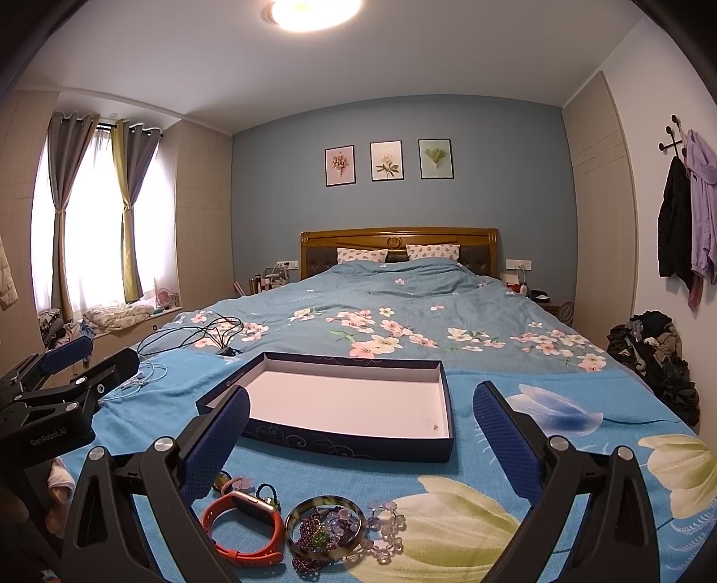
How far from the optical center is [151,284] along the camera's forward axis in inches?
86.69

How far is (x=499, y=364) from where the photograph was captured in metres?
0.60

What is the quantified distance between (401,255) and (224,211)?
2.02 meters

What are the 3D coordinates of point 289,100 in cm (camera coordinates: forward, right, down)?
(201.8, -68.1, -202.5)

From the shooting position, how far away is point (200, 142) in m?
2.12

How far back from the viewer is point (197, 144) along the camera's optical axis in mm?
2084

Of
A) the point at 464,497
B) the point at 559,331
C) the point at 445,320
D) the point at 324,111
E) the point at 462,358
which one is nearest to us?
the point at 464,497

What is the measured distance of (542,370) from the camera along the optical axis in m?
0.55

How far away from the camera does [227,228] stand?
2.76 meters

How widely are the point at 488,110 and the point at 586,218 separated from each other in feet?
4.34

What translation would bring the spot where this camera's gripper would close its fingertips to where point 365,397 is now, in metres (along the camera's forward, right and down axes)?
(0.237, 0.006, 0.083)

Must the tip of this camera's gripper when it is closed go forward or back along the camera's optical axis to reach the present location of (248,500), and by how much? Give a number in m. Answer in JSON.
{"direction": "forward", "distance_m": 0.037}

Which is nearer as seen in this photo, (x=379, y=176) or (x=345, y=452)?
(x=345, y=452)

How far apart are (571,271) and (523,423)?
2.76 meters

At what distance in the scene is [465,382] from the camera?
0.38 metres

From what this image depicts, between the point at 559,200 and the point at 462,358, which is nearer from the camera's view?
the point at 462,358

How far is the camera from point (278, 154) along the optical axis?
2485mm

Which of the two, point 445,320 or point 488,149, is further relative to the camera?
point 488,149

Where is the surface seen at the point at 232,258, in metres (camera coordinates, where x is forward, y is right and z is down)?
(2.892, -1.468, -0.599)

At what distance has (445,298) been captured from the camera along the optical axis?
136.1 cm

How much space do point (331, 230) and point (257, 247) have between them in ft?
2.92

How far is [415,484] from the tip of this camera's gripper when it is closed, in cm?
15.1

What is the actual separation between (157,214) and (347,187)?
1936mm

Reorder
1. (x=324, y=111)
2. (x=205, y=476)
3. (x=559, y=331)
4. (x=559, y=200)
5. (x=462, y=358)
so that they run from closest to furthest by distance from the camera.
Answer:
(x=205, y=476) → (x=462, y=358) → (x=559, y=331) → (x=559, y=200) → (x=324, y=111)

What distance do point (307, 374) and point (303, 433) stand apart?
0.614ft

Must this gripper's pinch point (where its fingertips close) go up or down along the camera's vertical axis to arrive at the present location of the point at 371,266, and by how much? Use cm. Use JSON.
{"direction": "up", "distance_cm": 38.5}

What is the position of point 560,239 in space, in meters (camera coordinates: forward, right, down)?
(1.975, 1.837, -0.650)
